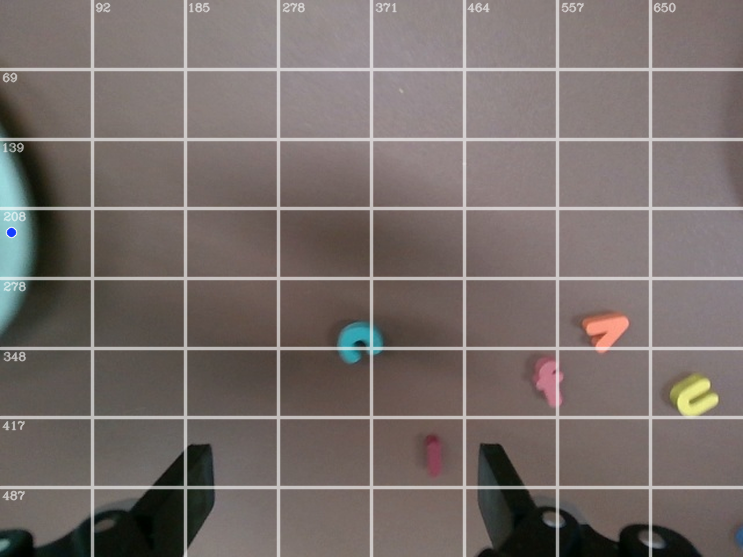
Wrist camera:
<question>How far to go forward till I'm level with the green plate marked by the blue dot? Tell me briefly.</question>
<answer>0.070 m forward.</answer>
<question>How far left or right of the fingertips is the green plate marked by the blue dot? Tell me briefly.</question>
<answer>About 0.175 m left, I think.</answer>
